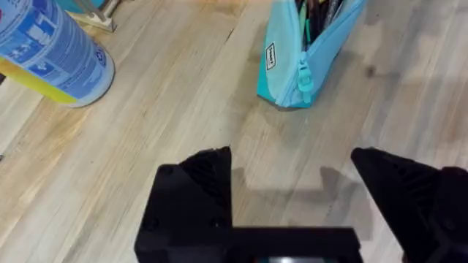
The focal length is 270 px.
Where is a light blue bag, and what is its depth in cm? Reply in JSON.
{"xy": [295, 68], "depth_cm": 29.5}
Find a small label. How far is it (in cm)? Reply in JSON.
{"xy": [270, 50], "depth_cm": 34.3}
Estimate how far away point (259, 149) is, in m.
0.36
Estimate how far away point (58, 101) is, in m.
0.38
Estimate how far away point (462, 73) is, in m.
0.35
